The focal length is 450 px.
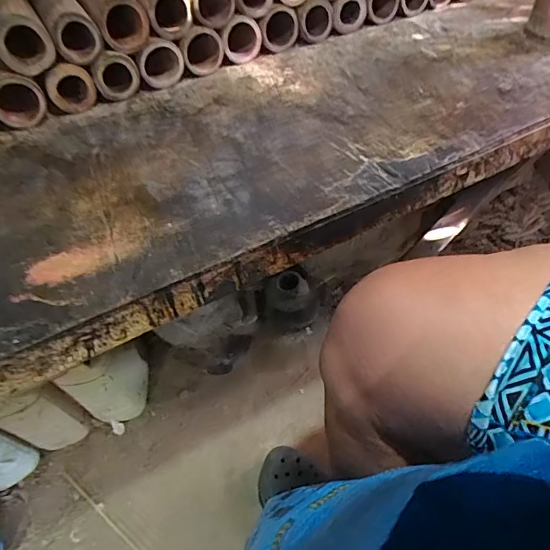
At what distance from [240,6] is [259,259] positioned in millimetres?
377

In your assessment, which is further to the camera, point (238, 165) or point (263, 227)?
point (238, 165)

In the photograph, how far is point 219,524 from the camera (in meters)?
0.721

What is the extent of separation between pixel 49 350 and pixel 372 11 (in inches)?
25.03

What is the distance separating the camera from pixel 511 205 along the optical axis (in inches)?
38.71

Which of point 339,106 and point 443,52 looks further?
point 443,52

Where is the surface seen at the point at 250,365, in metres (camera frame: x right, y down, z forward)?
(-0.049, 0.185, 0.906)

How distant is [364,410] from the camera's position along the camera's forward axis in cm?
35.9

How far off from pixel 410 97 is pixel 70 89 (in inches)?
15.74

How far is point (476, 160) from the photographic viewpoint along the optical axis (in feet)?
1.517

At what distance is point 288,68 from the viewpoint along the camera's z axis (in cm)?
61.5

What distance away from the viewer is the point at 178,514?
0.737m

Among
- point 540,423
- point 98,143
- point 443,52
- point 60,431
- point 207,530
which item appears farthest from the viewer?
point 60,431

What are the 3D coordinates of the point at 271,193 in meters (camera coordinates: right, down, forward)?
(-0.002, -0.077, 0.438)

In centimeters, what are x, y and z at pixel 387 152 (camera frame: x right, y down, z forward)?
(11.6, -12.5, 46.7)

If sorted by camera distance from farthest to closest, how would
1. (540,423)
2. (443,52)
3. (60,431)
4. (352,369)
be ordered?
(60,431), (443,52), (352,369), (540,423)

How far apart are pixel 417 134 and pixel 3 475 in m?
0.828

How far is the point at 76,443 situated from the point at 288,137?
26.89 inches

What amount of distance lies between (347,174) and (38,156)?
0.337 metres

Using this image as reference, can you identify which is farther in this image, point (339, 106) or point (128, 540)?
point (128, 540)

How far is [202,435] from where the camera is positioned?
82.0 centimetres

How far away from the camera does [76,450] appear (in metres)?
0.825

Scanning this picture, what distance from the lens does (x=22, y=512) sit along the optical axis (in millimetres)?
774
